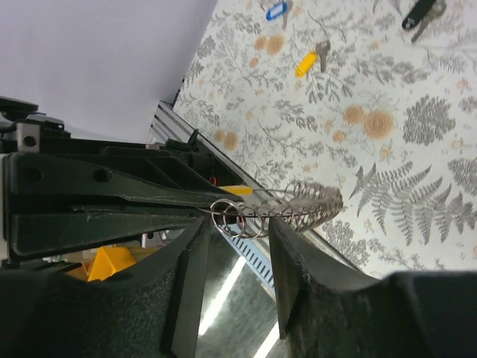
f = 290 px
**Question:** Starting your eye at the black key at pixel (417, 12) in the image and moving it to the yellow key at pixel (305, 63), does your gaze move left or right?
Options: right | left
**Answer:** left

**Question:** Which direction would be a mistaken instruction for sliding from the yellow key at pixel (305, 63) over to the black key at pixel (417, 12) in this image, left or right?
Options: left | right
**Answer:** left

